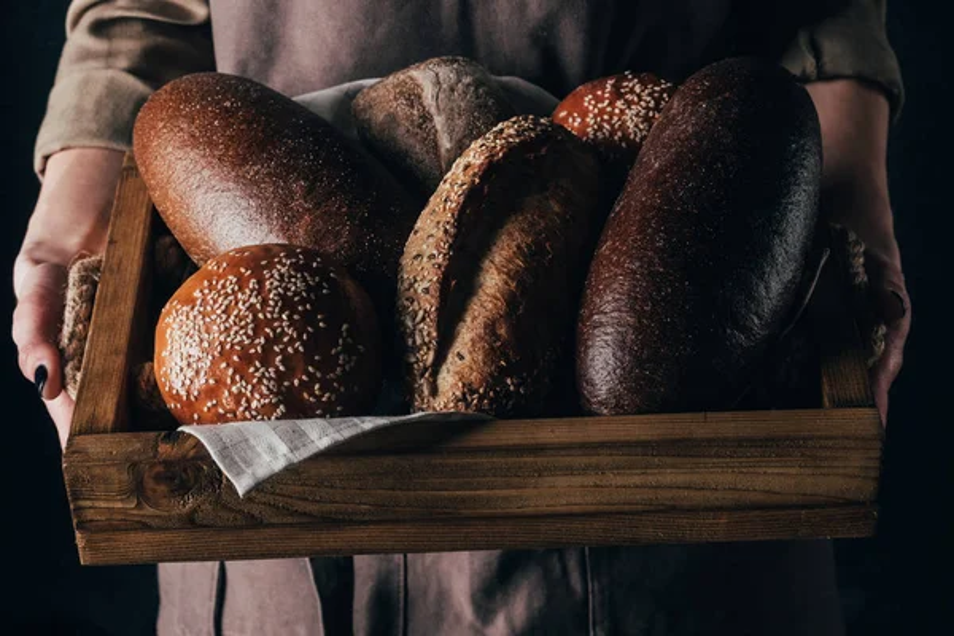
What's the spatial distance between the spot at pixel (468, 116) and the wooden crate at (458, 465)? about 25.7 cm
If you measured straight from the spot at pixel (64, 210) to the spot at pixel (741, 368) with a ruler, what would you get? about 53.4 cm
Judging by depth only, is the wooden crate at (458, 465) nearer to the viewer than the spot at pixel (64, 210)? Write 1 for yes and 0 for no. 1
